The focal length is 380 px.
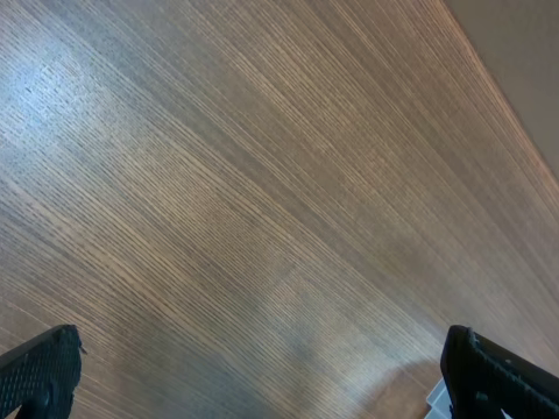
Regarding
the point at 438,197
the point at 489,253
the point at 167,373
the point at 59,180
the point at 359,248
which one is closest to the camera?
the point at 59,180

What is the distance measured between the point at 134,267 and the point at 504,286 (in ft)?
1.23

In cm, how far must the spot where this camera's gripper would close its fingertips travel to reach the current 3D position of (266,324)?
22.4

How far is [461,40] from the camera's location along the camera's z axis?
0.37m

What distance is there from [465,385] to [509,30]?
0.36 m

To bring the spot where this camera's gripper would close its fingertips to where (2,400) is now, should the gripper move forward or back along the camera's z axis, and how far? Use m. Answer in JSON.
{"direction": "back", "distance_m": 0.029}

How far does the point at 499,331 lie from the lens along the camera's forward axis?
0.41 m

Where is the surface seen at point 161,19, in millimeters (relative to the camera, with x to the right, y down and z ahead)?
(-85, -137, 267)

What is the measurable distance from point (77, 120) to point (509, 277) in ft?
1.44

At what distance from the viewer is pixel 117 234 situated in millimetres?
264

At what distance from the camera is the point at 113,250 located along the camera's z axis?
26.4 cm

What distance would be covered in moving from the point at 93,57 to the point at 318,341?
283 millimetres

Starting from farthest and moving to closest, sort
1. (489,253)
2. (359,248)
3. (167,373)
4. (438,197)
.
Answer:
(489,253), (438,197), (359,248), (167,373)

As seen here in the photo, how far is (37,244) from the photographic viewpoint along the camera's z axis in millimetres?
246

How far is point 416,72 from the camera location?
35.2cm

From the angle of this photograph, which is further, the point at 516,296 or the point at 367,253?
the point at 516,296

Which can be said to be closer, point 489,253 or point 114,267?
point 114,267

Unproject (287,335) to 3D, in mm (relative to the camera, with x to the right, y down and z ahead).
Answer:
(6, 106, 319)

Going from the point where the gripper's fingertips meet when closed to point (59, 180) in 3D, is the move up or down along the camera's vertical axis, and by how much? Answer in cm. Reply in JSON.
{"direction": "up", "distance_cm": 5.3}

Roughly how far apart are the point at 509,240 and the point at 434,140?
145mm

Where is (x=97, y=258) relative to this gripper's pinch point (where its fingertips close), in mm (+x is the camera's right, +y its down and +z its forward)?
(-124, 1, 165)

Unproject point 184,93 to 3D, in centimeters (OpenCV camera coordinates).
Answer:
(-7.0, -8.5, 27.6)

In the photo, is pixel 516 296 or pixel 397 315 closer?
pixel 397 315

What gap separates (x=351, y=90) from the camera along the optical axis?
327 mm

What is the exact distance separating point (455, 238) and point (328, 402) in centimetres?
19.9

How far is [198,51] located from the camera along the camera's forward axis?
0.913 feet

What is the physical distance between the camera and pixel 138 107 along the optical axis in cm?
26.5
